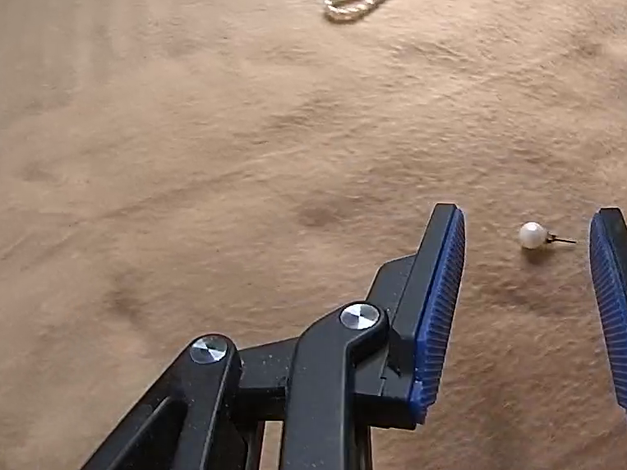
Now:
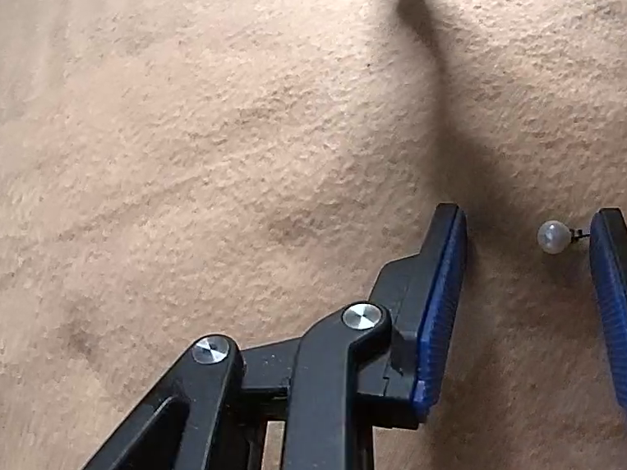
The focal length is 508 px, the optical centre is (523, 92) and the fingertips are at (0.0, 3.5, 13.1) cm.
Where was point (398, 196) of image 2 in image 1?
[409, 195]
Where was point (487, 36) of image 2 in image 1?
[487, 67]
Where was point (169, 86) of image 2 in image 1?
[212, 91]
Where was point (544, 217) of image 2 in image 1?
[525, 218]
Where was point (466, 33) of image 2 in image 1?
[470, 63]
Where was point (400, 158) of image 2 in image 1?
[412, 164]
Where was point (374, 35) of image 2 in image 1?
[392, 60]
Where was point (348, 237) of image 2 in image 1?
[367, 226]
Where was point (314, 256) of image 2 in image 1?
[338, 240]
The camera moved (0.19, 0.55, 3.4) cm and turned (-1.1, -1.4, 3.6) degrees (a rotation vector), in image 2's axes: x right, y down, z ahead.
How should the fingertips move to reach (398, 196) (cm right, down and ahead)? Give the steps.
In image 1: (409, 195)
Lens distortion: small
Without the rotation = (409, 195) rotated by (1.1, 1.4, -3.6) degrees = (429, 191)
Parallax in x = 429 - 398 = 31 px
Pixels from centre = 429 - 523 = -94 px
Depth = (focal length * move right - pixels from centre * move ahead) / parallax = (508 * 0.19 - (-94) * 3.4) / 31 = (96.52 - (-319.6)) / 31 = 416.12 / 31 = 13.4 cm
Right of the camera ~ -3.4 cm
Down from the camera ~ 2.9 cm
Offset = (right, down, depth) - fingertips = (-3.4, 2.9, 13.4) - (0.0, 3.5, 13.1) = (-3.4, -0.6, 0.3) cm
Between the fingers? maybe
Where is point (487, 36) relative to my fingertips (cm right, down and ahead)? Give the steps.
In image 1: (487, 67)
Lens distortion: small
Without the rotation = (487, 67) rotated by (1.1, 1.4, -3.6) degrees = (498, 59)
Parallax in y = 59 - 36 = 23 px
Pixels from centre = 59 - 92 = -33 px
Depth = (focal length * move down - pixels from centre * move ahead) / parallax = (508 * 0.55 - (-33) * 3.4) / 23 = (279.4 - (-112.2)) / 23 = 391.6 / 23 = 17.0 cm
Right of the camera = (x - centre x) * depth / focal length = (487 - 523) * 17.0 / 508 = -1.2 cm
Down from the camera = (y - centre y) * depth / focal length = (36 - 92) * 17.0 / 508 = -1.9 cm
Offset = (right, down, depth) - fingertips = (-1.2, -1.9, 17.0) - (0.0, 3.5, 13.1) = (-1.2, -5.4, 3.9) cm
Between the fingers? no
